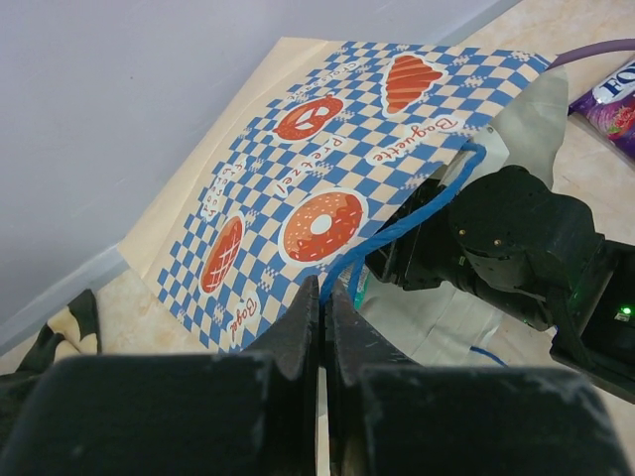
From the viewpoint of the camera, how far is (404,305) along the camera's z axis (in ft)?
1.350

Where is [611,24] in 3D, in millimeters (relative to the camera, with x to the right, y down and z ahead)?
(366, -272, 487)

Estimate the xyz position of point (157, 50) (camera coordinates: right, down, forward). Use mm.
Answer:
(-160, -182, 371)

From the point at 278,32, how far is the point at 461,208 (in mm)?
313

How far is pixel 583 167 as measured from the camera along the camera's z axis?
43.1cm

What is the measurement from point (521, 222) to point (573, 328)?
75 mm

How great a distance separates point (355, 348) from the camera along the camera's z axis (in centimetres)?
8.2

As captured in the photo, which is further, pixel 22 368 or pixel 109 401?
pixel 22 368

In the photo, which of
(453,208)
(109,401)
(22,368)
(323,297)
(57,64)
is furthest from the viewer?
(22,368)

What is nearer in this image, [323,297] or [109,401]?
[109,401]

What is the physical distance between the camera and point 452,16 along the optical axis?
539mm

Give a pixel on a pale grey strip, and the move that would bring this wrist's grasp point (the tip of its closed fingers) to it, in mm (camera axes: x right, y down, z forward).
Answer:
[70,283], offset (-349, 42, 381)

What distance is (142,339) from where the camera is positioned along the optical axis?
0.479 m

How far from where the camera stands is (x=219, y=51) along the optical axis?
15.97 inches

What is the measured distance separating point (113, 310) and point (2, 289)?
0.450 ft

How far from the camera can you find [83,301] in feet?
1.646

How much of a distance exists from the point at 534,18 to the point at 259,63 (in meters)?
0.379

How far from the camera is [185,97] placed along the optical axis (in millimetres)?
425

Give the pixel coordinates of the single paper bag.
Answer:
(297, 188)
